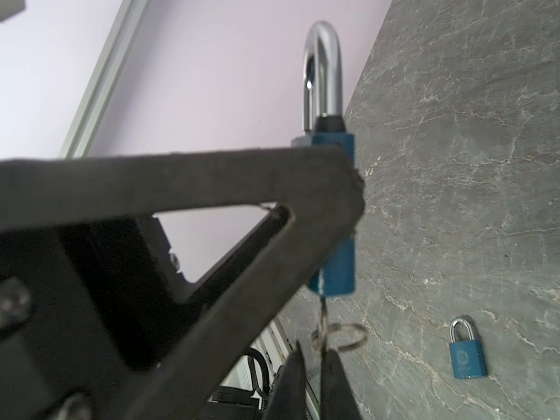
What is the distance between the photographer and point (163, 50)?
1.804ft

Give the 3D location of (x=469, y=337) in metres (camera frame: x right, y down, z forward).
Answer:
(0.156, 0.096, 0.260)

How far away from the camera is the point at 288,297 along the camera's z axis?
0.222 feet

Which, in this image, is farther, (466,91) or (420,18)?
(420,18)

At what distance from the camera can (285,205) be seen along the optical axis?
6.5cm

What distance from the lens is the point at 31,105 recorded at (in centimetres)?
52.1

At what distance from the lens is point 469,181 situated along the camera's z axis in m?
0.308

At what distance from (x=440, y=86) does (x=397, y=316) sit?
0.265 meters

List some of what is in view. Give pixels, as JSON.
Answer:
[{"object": "key ring", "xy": [345, 334]}]

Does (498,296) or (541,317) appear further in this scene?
(498,296)

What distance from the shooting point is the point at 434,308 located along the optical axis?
305 millimetres

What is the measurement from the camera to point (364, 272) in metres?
0.411

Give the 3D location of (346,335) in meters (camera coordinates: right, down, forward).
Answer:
(0.085, 0.143, 0.408)

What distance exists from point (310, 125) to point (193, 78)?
0.560m

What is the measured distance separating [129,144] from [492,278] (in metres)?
0.557

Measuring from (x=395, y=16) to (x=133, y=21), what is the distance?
17.12 inches

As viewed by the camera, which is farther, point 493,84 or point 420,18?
point 420,18

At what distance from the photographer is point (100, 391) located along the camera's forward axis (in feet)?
0.221
